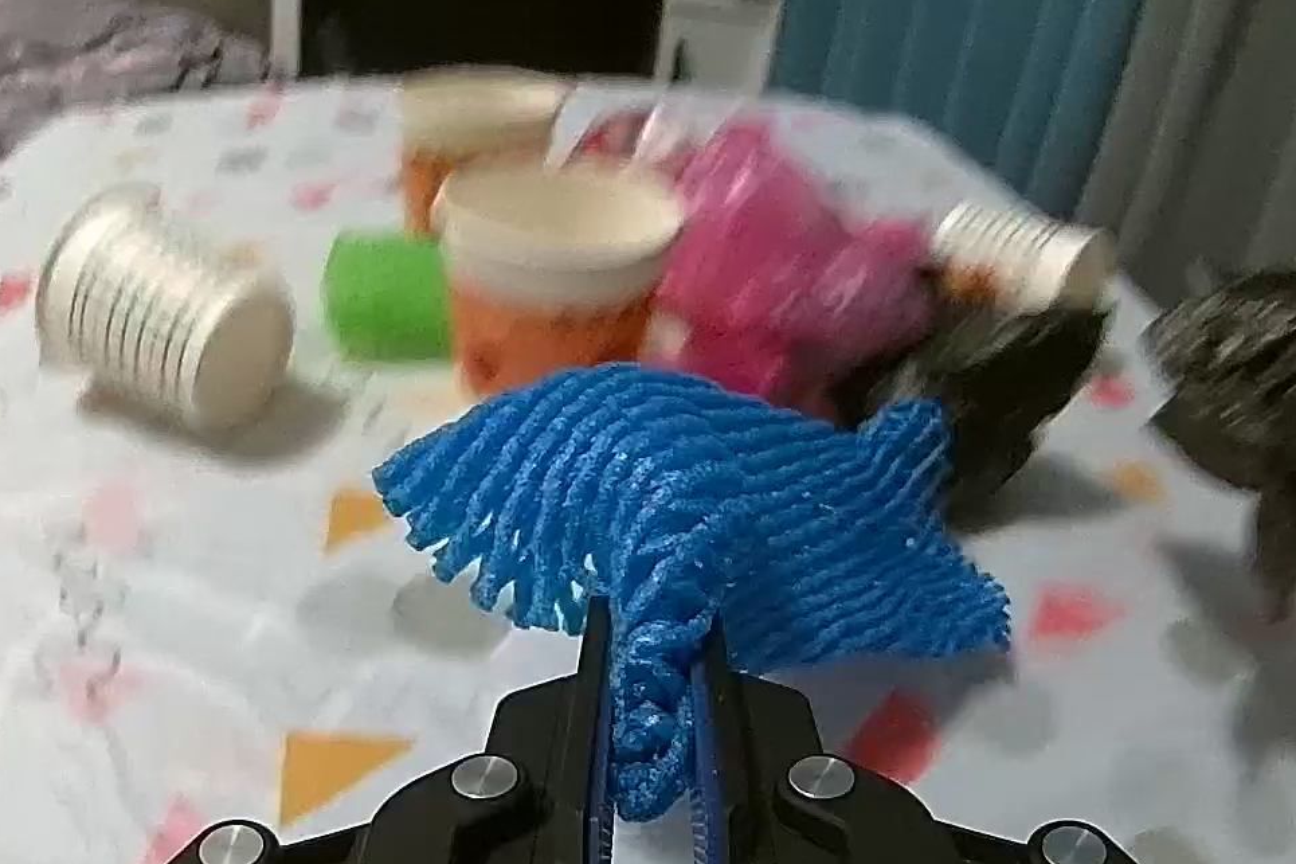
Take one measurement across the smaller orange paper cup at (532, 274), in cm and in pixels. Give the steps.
True size ~ 6.1 cm
Edge pixels: (449, 285), (665, 259)
Size in pixels = sqrt((665 - 449)**2 + (285 - 259)**2) = 218 px
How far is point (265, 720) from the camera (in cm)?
16.9
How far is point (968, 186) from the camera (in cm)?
60.1
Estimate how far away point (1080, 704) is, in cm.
20.7
